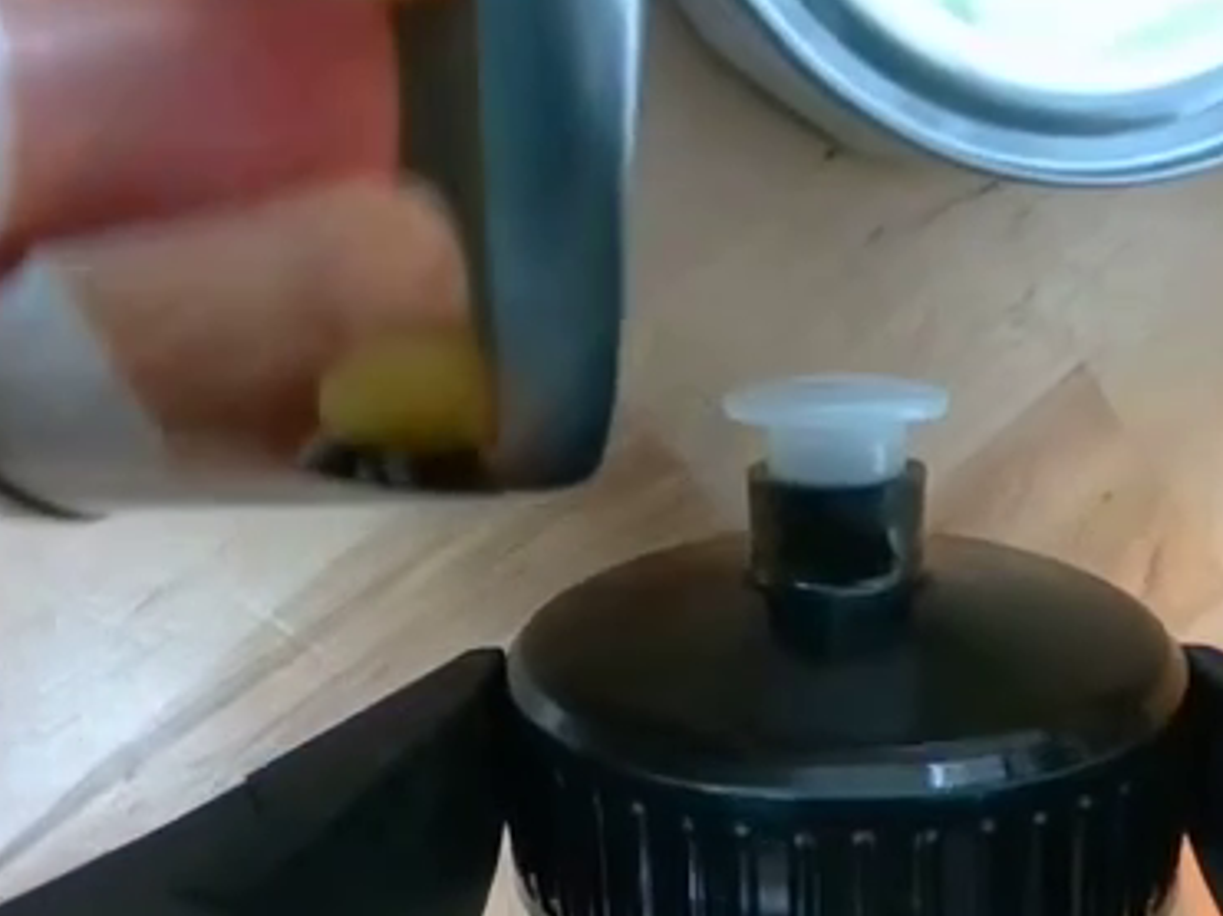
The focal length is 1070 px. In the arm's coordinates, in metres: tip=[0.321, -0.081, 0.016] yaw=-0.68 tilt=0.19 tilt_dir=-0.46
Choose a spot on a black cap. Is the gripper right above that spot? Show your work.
Black cap: pixel (848, 759)
Going straight down, the gripper lands at: (849, 686)
Error right in the picture ≈ -0.008 m
Error up in the picture ≈ 0.009 m, after correcting for the viewing angle (in raw pixels, the point is below the landing spot)
Picture right, in the arm's axes = (cos(yaw), sin(yaw)) = (cos(-0.68), sin(-0.68)) = (0.778, -0.629)
Picture up, in the arm's axes = (-sin(yaw), cos(yaw)) = (0.629, 0.778)
Move = error right · picture right + error up · picture up = -0.008 · (0.778, -0.629) + 0.009 · (0.629, 0.778) = (-0.001, 0.012) m
Target = tip + move = (0.321, -0.081) + (-0.001, 0.012) = (0.320, -0.069) m
Length of the move = √((-0.001)² + 0.012²) = 0.012 m
Lined up (within 0.02 m)? 0.012 < 0.02, so yes
